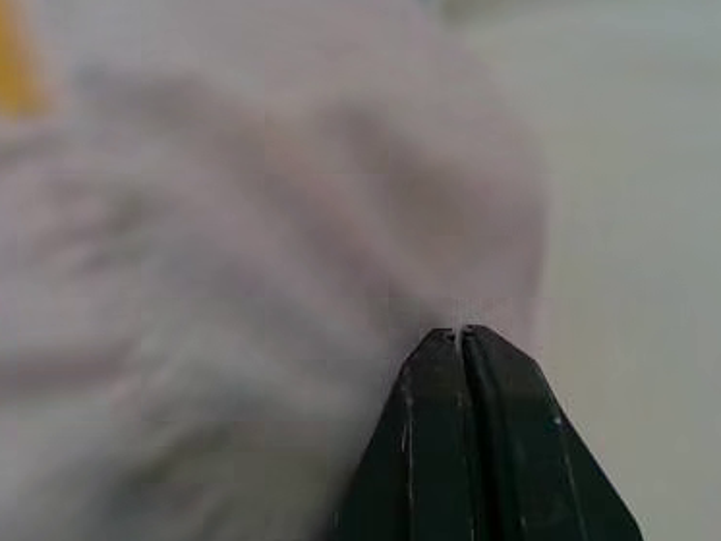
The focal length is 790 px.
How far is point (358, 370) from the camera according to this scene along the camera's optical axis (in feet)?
0.308

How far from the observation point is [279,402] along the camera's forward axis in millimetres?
88

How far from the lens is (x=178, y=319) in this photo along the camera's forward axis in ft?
0.289

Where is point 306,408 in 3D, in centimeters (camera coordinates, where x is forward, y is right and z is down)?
(8.8, -0.6, 1.5)

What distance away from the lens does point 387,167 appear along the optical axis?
11.0 centimetres

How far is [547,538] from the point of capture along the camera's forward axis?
67mm

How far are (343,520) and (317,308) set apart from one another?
0.098ft

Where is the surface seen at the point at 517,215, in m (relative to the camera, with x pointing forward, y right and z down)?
(0.128, 0.026, -0.009)

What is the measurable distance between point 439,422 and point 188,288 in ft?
0.105

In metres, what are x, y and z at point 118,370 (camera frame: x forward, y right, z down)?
(0.085, -0.026, 0.011)

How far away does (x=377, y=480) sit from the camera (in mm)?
76

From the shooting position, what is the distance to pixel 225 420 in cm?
8.6

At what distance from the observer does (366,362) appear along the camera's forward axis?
0.095 meters

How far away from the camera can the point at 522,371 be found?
0.280 ft

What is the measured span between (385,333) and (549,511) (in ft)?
0.116
